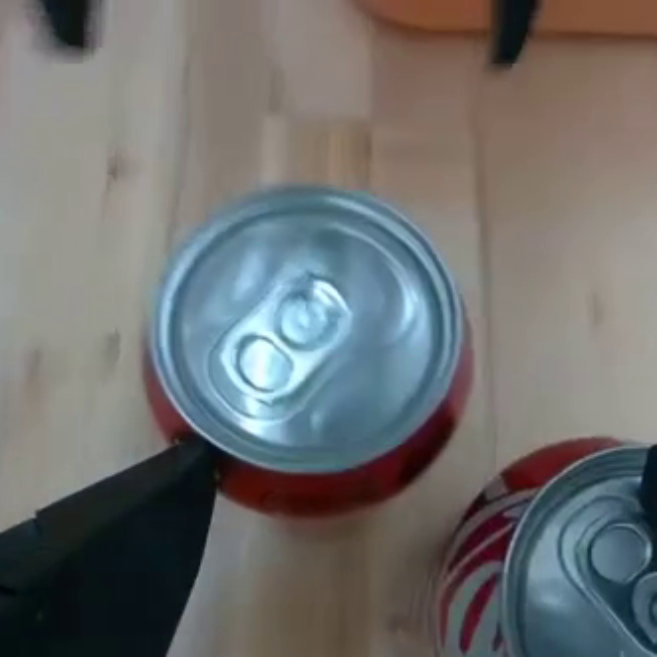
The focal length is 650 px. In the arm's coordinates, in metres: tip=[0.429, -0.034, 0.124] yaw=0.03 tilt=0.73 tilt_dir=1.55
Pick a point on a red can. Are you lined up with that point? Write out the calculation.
Red can: at (310, 358)
Where the gripper would land, going straight down: (392, 548)
Error right in the picture: about -0.021 m
Error up in the picture: about 0.016 m
Picture right, in the arm's axes = (cos(yaw), sin(yaw)) = (cos(0.03), sin(0.03)) = (1.000, 0.030)
Picture up, in the arm's axes = (-sin(yaw), cos(yaw)) = (-0.030, 1.000)
Move = error right * picture right + error up * picture up = -0.021 * (1.000, 0.030) + 0.016 * (-0.030, 1.000) = (-0.021, 0.015) m
Target = tip + move = (0.429, -0.034) + (-0.021, 0.015) = (0.408, -0.019) m
Length of the move = sqrt((-0.021)^2 + 0.015^2) = 0.026 m
Lined up (within 0.02 m)? 0.026 >= 0.02, so no
